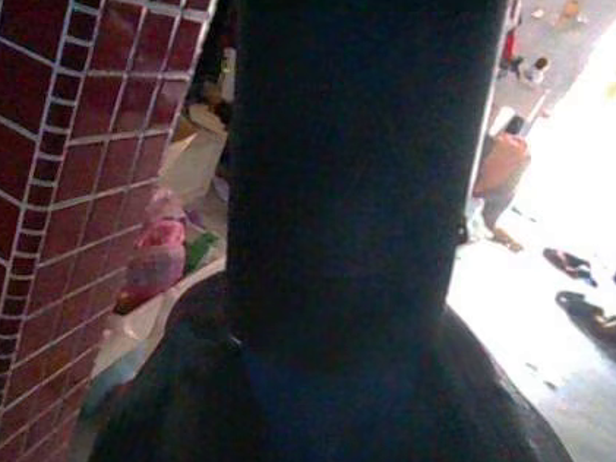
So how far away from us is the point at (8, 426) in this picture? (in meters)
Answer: 0.478m, roughly.
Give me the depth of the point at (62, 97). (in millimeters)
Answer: It's about 352mm away.
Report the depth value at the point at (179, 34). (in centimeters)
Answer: The camera is 43.7cm from the point at (179, 34).
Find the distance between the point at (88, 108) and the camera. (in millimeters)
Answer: Estimated at 373mm.
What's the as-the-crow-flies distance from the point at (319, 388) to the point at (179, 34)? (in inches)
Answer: Around 16.3in.
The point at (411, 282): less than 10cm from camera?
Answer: yes
